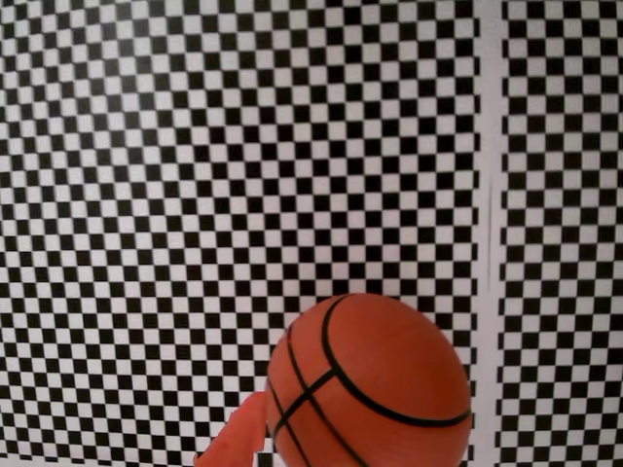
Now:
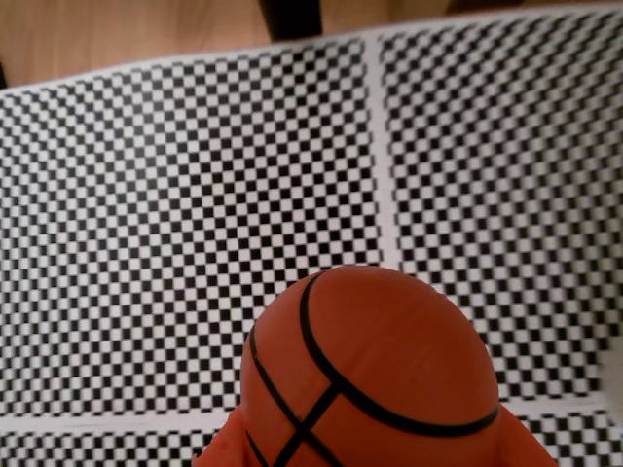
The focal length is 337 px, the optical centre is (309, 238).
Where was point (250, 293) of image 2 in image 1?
[281, 325]
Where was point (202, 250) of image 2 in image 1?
[213, 260]
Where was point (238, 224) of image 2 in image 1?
[266, 226]
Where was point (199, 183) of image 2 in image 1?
[207, 159]
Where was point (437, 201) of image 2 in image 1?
[568, 214]
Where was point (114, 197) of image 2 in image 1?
[79, 172]
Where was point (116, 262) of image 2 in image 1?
[88, 269]
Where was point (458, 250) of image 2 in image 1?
[586, 287]
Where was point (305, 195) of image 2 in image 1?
[368, 189]
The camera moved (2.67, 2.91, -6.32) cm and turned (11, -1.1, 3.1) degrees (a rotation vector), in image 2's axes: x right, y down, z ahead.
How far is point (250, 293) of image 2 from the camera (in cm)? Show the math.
In image 1: (281, 325)
Lens distortion: small
Without the rotation = (281, 325) rotated by (-11, 1.1, -3.1) degrees = (293, 400)
Disparity in y = 400 − 293 = 107 px
Pixels from centre = 400 − 238 = 162 px
Depth = (focal length × move down − pixels from centre × move ahead) / disparity = (337 × 2.91 − 162 × (-6.32)) / 107 = (980.67 − (-1023.84)) / 107 = 2004.51 / 107 = 18.7 cm
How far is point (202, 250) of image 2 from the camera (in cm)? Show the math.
In image 1: (213, 260)
Lens distortion: small
Without the rotation = (213, 260) rotated by (-11, 1.1, -3.1) degrees = (220, 332)
Disparity in y = 332 − 250 = 82 px
Pixels from centre = 332 − 238 = 94 px
Depth = (focal length × move down − pixels from centre × move ahead) / disparity = (337 × 2.91 − 94 × (-6.32)) / 82 = (980.67 − (-594.08)) / 82 = 1574.75 / 82 = 19.2 cm
